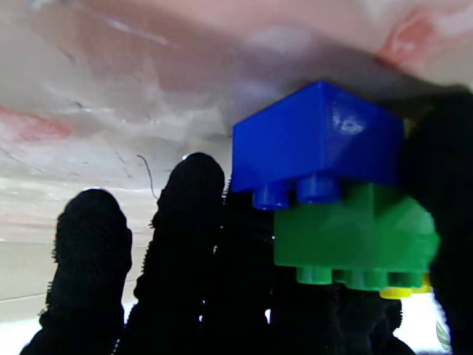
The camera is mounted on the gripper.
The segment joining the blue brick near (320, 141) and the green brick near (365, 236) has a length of 2 cm.
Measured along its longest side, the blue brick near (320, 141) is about 4 cm.
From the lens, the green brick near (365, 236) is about 7 cm away.
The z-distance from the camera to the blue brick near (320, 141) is 7 cm.
